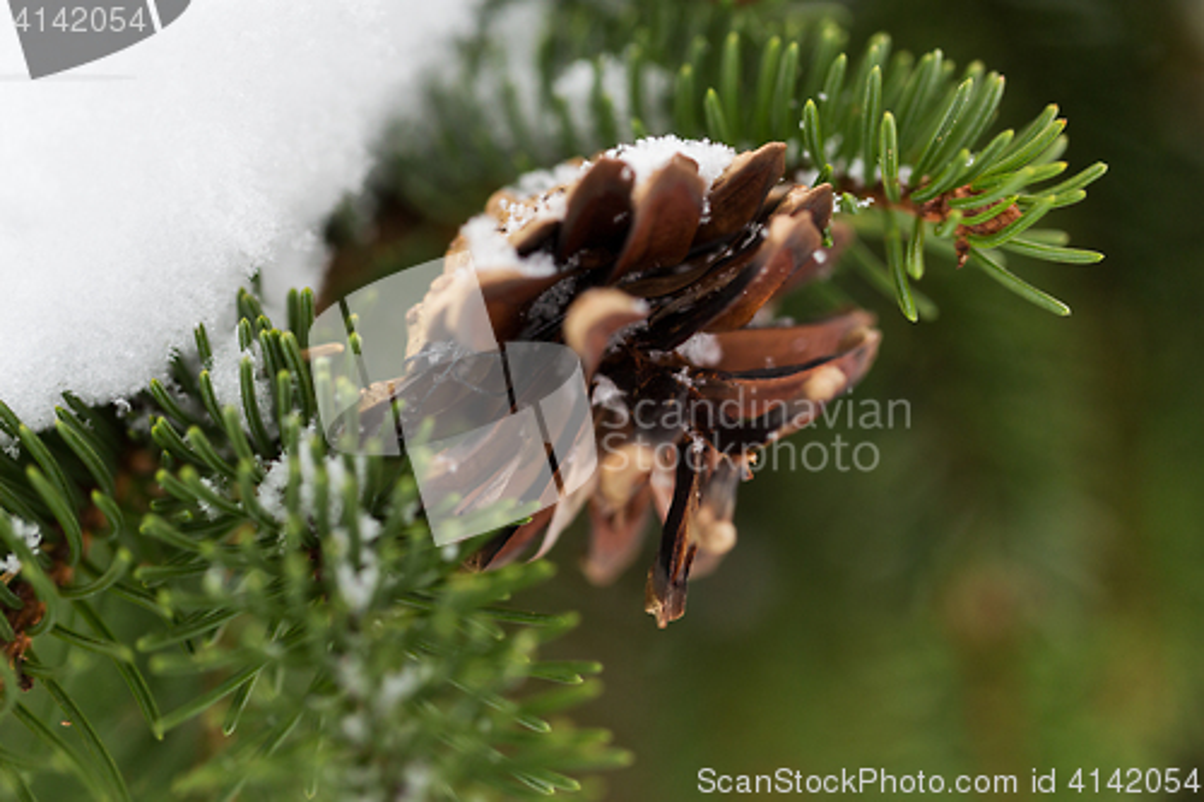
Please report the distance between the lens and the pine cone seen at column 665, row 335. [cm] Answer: 8.7 centimetres.
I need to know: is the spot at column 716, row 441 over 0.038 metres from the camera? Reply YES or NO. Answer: YES.
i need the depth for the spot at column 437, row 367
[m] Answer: 0.082 metres.
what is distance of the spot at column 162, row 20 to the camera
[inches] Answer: 3.5 inches.
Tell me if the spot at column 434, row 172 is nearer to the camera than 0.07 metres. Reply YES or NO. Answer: NO.
